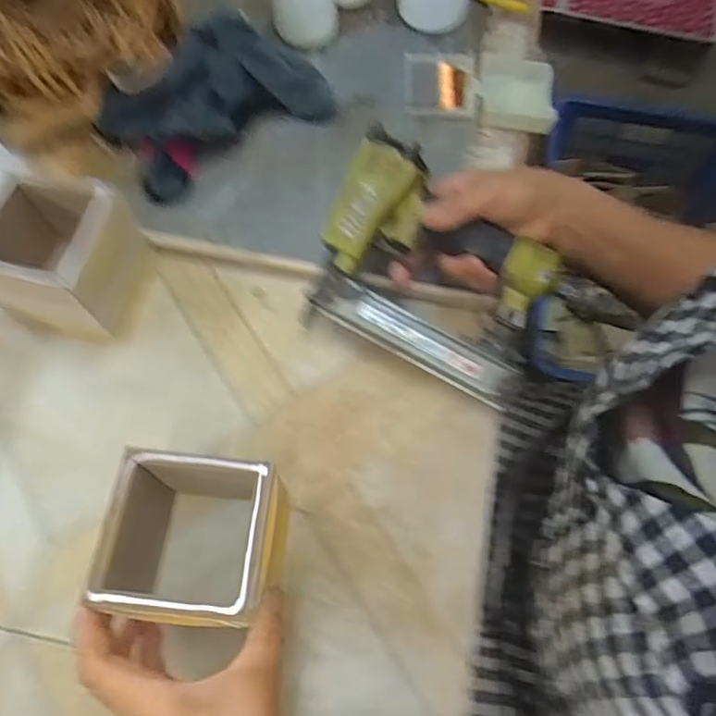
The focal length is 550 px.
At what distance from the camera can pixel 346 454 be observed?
0.410 meters

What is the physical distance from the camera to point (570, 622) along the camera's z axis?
0.908ft

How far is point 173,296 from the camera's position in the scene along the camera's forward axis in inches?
17.93

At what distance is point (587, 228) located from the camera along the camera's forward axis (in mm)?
412

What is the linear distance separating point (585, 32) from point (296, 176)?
3.995ft

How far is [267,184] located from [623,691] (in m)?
0.446

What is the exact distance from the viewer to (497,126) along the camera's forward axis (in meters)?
0.531

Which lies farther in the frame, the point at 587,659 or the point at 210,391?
the point at 210,391

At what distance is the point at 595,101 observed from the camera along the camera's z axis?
1.034 meters

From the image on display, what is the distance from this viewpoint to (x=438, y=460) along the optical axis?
413 millimetres

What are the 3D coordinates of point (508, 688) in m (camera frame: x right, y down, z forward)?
(0.114, 0.250, 0.414)

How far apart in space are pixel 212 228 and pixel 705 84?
1517 millimetres

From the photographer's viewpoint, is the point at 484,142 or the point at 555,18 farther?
the point at 555,18

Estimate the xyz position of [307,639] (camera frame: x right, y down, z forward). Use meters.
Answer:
(-0.034, 0.188, 0.365)

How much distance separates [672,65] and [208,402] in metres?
1.525

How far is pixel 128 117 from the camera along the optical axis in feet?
1.617

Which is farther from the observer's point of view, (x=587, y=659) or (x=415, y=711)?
(x=415, y=711)

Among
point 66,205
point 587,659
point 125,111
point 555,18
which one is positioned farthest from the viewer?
point 555,18

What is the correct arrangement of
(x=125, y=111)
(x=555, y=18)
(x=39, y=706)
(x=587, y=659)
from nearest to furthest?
1. (x=587, y=659)
2. (x=39, y=706)
3. (x=125, y=111)
4. (x=555, y=18)

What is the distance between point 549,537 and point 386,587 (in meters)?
0.119

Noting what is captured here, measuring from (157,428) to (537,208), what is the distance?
1.063ft

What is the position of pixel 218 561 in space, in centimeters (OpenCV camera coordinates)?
(-9.6, 14.0, 37.7)

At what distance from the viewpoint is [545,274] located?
0.392m
